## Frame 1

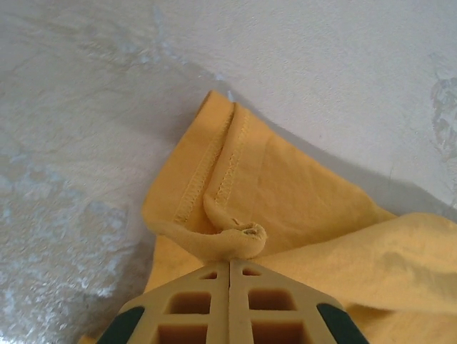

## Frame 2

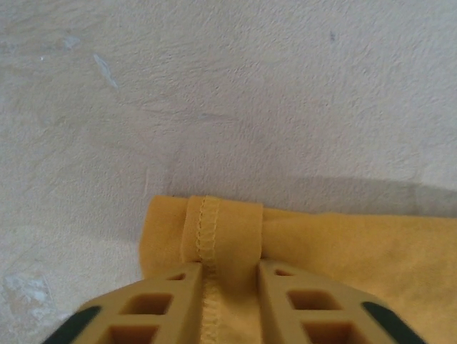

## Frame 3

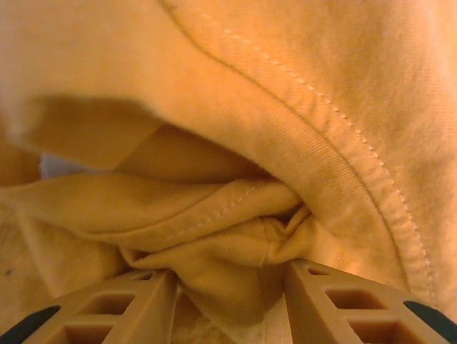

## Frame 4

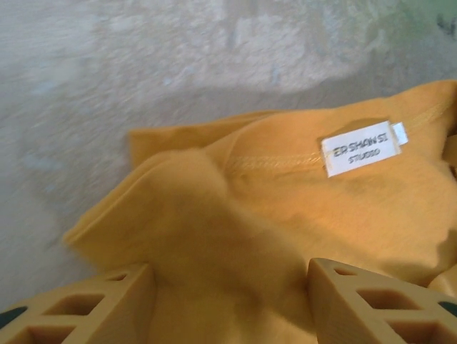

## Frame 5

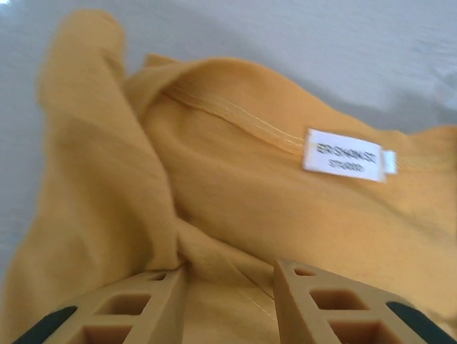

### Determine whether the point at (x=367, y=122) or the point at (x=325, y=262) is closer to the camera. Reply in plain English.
The point at (x=325, y=262) is in front.

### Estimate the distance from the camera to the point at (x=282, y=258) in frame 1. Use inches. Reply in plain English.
It's about 7.0 inches away.

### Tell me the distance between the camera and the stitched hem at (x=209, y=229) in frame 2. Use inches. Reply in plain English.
Around 3.6 inches.

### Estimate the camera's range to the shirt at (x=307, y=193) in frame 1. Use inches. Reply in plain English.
Approximately 7.9 inches.

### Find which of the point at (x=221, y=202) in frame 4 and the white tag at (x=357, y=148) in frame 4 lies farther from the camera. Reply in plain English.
The white tag at (x=357, y=148) in frame 4, by depth.

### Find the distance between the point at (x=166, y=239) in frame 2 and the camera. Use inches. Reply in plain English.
Estimated at 3.9 inches.

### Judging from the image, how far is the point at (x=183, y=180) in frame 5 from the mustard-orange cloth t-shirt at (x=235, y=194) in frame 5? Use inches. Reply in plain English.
About 0.8 inches, straight-line.

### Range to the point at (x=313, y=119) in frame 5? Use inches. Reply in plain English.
Approximately 4.8 inches.

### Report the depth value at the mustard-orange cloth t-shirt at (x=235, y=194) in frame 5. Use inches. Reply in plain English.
Maybe 4.1 inches.

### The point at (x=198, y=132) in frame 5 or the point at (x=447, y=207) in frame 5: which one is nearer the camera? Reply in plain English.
That would be the point at (x=198, y=132) in frame 5.

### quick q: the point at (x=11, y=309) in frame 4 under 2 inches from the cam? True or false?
false

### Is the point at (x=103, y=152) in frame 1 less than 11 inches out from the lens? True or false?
true

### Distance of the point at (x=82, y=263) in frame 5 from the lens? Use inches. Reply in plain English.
3.7 inches.

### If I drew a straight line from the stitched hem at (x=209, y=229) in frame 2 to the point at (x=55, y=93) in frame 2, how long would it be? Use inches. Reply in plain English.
Close to 3.0 inches.

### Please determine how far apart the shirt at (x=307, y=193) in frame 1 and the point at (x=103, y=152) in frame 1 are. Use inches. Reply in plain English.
Around 5.4 inches.

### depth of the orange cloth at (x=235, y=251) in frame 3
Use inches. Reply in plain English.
Its depth is about 3.1 inches.

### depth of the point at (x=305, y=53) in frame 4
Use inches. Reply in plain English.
Around 5.8 inches.

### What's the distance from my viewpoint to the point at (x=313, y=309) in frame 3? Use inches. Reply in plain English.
It's about 2.5 inches away.

